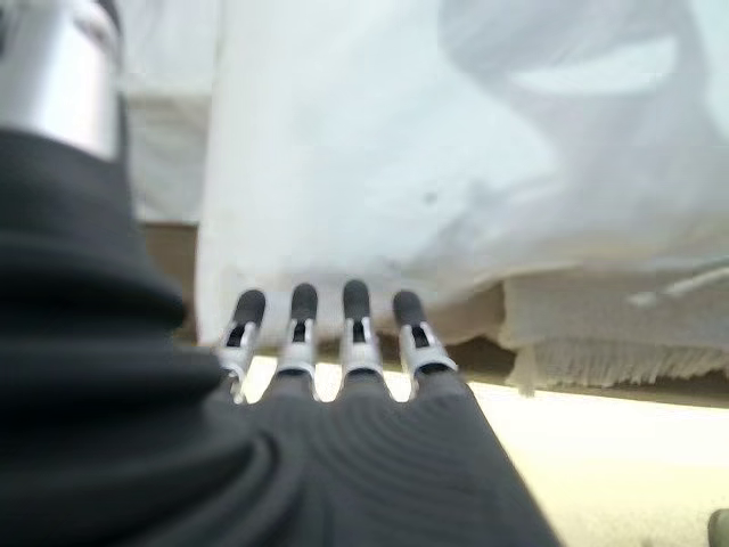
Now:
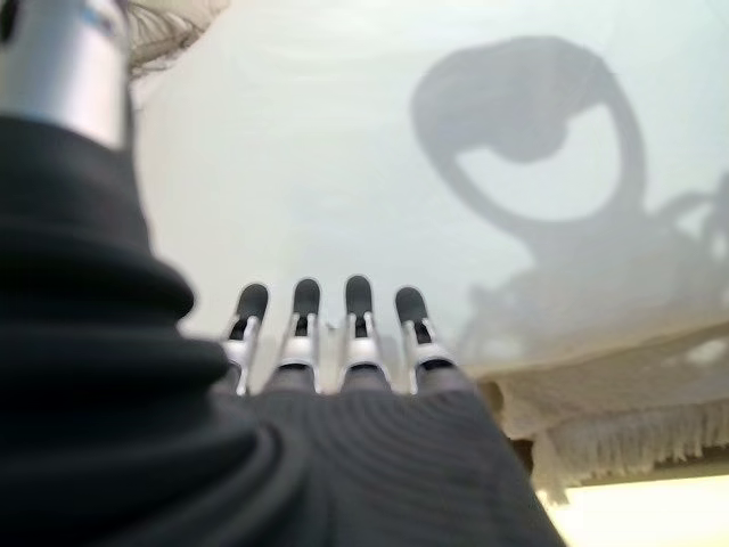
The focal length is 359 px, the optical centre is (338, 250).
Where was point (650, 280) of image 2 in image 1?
[664, 247]
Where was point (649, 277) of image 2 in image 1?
[665, 244]
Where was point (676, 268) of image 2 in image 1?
[691, 240]
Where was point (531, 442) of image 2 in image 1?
[517, 351]
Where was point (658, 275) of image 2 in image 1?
[673, 243]
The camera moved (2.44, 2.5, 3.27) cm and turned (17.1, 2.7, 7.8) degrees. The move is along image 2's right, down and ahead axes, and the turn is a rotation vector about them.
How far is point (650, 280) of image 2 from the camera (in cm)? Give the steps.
Same point in image 1: (664, 247)
Lens distortion: too large to triangulate
Estimated depth ≈ 20.5 cm
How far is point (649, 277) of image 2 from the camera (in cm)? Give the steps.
Same point in image 1: (665, 244)
Lens distortion: too large to triangulate
Estimated depth ≈ 20.6 cm
